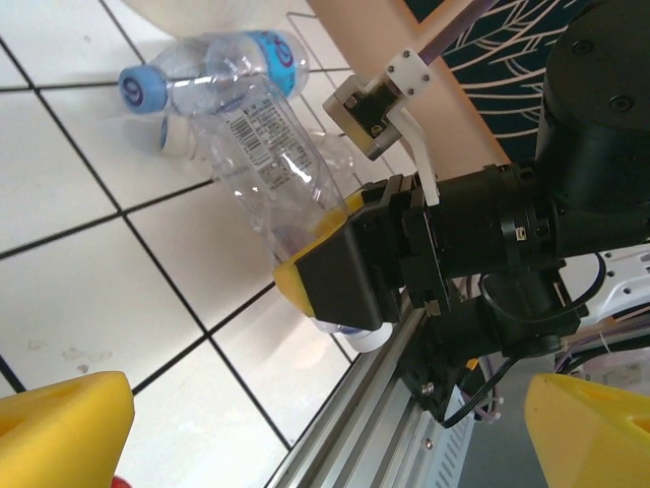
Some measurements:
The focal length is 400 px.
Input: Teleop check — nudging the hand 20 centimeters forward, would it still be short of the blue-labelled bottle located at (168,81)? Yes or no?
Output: yes
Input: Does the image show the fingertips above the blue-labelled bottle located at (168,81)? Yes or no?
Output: no
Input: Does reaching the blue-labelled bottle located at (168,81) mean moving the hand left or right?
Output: left
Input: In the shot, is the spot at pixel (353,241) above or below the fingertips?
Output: above
